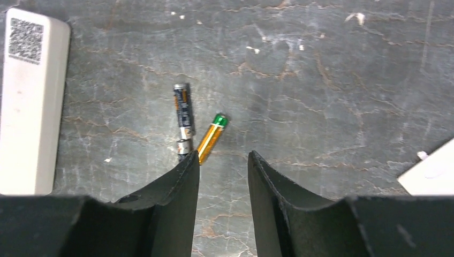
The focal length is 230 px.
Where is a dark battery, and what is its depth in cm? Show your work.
Position in the image: (180, 88)
Edge pixels: (180, 83), (186, 138)
Apparent span = √((186 − 180)² + (138 − 83)²) = 55 px
Real span ≈ 4.2 cm
Depth = focal length × real span ÷ apparent span = 230 × 4.2 ÷ 55 = 17.6 cm
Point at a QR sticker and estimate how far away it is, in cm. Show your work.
Position in the image: (27, 31)
Edge pixels: (24, 60), (27, 21)
Apparent span = √((27 − 24)² + (60 − 21)²) = 39 px
Real span ≈ 2.8 cm
Depth = focal length × real span ÷ apparent span = 230 × 2.8 ÷ 39 = 16.5 cm
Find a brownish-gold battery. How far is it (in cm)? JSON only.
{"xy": [216, 128], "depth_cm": 17.3}
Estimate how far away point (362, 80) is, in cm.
16.2
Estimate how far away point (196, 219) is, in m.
0.20
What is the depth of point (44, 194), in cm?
20.0
